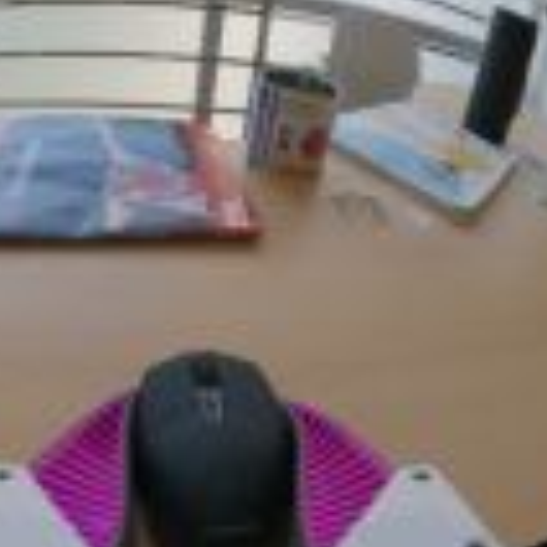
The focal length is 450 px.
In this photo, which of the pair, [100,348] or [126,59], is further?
[126,59]

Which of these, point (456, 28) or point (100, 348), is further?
point (456, 28)

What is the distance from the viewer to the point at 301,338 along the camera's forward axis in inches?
10.23

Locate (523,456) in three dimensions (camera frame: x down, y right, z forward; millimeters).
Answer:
(109, 151, 218)

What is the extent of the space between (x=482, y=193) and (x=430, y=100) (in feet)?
1.274

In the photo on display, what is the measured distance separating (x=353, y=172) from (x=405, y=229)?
3.68 inches

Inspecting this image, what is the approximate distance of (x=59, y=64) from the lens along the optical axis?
4.739 feet

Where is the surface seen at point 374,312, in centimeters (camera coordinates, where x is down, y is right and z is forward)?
(2.5, 6.6, 28.8)

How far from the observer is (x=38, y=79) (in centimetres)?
146.0

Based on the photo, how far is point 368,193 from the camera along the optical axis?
0.411 meters

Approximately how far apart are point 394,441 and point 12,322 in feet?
0.702

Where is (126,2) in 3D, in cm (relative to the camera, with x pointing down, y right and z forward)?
(-97.7, -50.5, 135.6)

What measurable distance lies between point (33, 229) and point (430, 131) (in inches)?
19.75

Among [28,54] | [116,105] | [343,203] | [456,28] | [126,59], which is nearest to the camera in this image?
[343,203]

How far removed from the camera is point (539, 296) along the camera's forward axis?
342mm

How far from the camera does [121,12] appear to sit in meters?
1.388

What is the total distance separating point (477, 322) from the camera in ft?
0.988

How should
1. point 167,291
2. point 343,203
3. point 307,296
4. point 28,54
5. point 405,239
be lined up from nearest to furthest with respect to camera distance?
point 167,291 < point 307,296 < point 405,239 < point 343,203 < point 28,54

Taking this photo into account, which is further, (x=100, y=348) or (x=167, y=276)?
(x=167, y=276)

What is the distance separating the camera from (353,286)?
30.4cm

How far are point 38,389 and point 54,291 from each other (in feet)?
0.228

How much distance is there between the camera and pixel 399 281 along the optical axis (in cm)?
31.8

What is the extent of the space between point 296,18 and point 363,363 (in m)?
1.643
